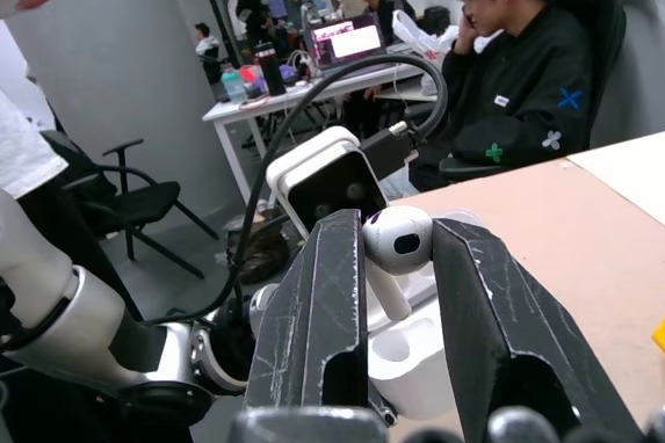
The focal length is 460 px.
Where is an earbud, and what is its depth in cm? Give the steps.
Location: (398, 234)
Endpoints: (397, 207), (397, 275)
Size in the image = 275 − 207 = 68 px
Real size ≈ 1.5 cm
Depth = focal length × real size / size in the image = 460 × 1.5 / 68 = 10.1 cm
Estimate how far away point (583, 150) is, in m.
0.95
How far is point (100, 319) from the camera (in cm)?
30.4
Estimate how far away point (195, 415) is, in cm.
33.1
